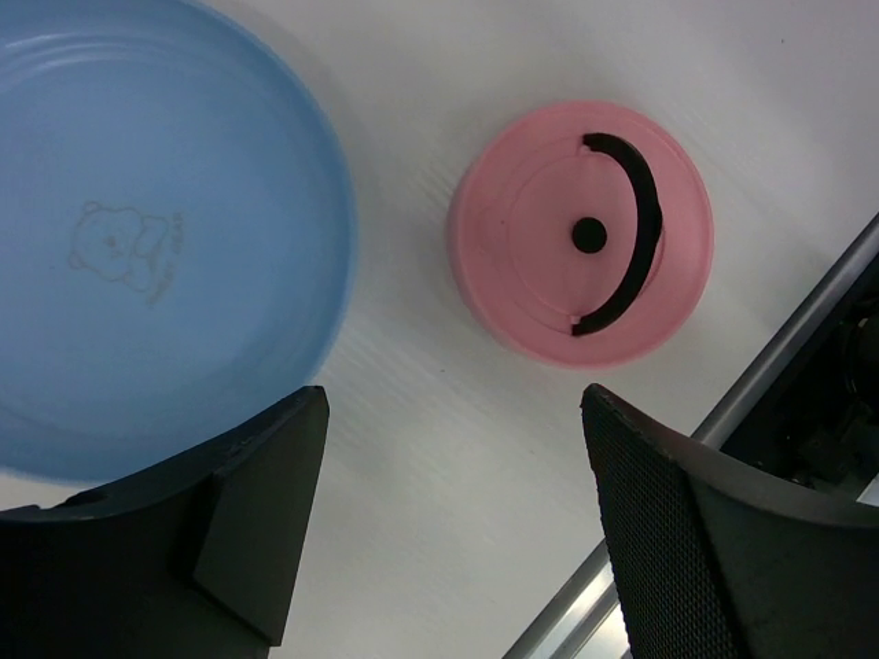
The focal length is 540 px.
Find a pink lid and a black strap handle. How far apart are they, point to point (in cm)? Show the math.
Pink lid: pixel (581, 229), depth ≈ 24.2 cm
Black strap handle: pixel (602, 143), depth ≈ 23.0 cm
Difference in the image plane ≈ 3.6 cm
Depth difference = 24.2 − 23.0 = 1.2 cm
Straight-line distance = √(difference in the image plane² + depth difference²) = √(3.6² + 1.2²) = 3.8 cm
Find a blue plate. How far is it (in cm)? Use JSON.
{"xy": [179, 239], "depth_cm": 23.2}
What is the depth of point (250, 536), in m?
0.098
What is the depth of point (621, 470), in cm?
11.5
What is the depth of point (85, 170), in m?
0.226
